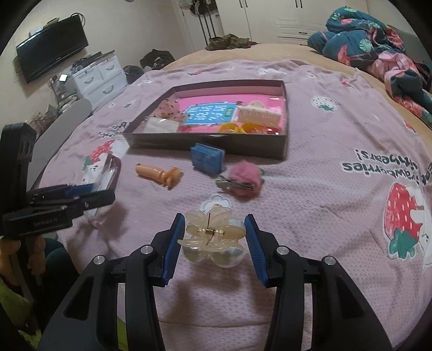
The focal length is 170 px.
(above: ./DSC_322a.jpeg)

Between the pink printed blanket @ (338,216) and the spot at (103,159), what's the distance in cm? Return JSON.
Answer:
{"value_cm": 43.1}
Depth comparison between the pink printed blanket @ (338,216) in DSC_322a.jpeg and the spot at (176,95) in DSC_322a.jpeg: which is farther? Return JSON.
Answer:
{"value": "spot at (176,95) in DSC_322a.jpeg"}
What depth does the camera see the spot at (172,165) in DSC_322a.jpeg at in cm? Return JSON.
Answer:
{"value_cm": 25.2}
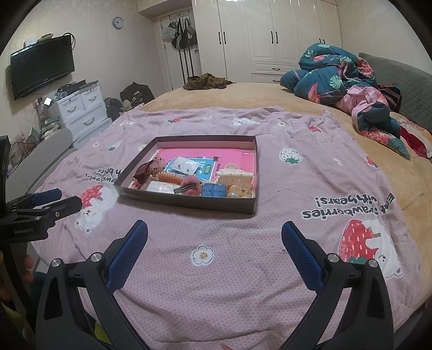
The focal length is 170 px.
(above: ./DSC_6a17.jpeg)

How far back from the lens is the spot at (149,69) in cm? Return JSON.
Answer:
{"value_cm": 241.8}
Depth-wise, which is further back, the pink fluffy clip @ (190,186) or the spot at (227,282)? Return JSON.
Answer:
{"value": "pink fluffy clip @ (190,186)"}
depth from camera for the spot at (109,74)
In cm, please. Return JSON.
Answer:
{"value_cm": 160.2}
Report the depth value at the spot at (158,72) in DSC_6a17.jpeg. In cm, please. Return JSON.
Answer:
{"value_cm": 272.1}
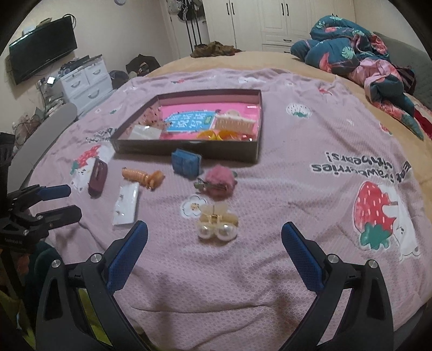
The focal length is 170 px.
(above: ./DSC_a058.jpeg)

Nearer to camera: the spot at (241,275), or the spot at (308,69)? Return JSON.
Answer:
{"value": "spot at (241,275)"}
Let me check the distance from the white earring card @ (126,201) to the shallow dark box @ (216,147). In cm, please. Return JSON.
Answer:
{"value_cm": 15.5}
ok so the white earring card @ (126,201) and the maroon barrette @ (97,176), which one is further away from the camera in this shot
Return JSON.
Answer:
{"value": "maroon barrette"}
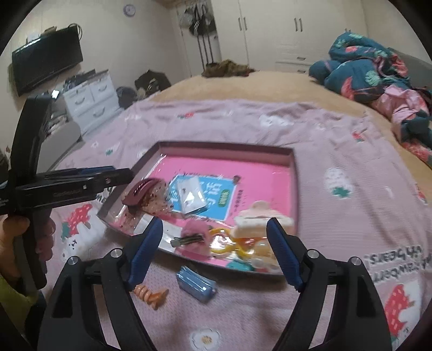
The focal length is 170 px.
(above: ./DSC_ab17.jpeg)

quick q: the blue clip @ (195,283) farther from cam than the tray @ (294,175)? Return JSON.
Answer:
{"value": false}
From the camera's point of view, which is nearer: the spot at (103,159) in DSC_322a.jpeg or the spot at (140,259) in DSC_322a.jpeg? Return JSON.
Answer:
{"value": "spot at (140,259) in DSC_322a.jpeg"}
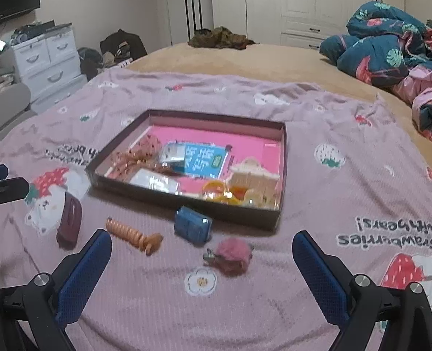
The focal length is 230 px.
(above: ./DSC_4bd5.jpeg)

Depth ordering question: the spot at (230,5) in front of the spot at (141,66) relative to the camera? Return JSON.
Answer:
{"value": false}
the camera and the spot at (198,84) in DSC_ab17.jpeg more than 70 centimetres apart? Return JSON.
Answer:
{"value": true}
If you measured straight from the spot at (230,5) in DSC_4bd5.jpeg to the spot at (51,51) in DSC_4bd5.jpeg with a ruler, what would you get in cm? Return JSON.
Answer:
{"value_cm": 197.3}
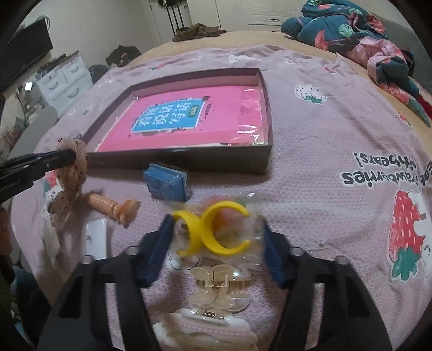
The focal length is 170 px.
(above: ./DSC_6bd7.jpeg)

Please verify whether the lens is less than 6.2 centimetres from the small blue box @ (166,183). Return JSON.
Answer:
{"value": false}
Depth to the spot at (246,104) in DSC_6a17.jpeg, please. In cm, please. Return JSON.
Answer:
{"value_cm": 81.7}
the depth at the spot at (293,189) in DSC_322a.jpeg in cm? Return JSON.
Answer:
{"value_cm": 17.5}
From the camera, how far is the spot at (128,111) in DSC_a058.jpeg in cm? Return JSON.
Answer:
{"value_cm": 46.2}
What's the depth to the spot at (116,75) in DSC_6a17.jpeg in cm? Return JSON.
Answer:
{"value_cm": 174.8}
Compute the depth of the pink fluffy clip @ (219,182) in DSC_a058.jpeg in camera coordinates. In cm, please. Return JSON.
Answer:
{"value_cm": 19.9}
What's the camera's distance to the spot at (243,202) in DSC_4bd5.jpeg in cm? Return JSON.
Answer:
{"value_cm": 29.1}
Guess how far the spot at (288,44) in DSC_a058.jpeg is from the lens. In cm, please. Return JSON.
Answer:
{"value_cm": 167.1}
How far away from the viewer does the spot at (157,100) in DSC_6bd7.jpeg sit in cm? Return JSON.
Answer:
{"value_cm": 30.9}
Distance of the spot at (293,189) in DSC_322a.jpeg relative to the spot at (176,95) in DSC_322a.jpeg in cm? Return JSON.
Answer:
{"value_cm": 40.9}
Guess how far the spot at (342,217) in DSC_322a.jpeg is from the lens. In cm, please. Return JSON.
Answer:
{"value_cm": 13.3}
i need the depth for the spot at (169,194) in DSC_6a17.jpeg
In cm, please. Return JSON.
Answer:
{"value_cm": 28.9}
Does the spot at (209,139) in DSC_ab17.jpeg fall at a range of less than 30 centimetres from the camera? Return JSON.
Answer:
{"value": false}
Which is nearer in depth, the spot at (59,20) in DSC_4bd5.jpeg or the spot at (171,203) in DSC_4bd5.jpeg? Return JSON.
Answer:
{"value": "spot at (171,203) in DSC_4bd5.jpeg"}
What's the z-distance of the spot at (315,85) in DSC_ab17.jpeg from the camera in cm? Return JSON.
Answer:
{"value_cm": 84.4}
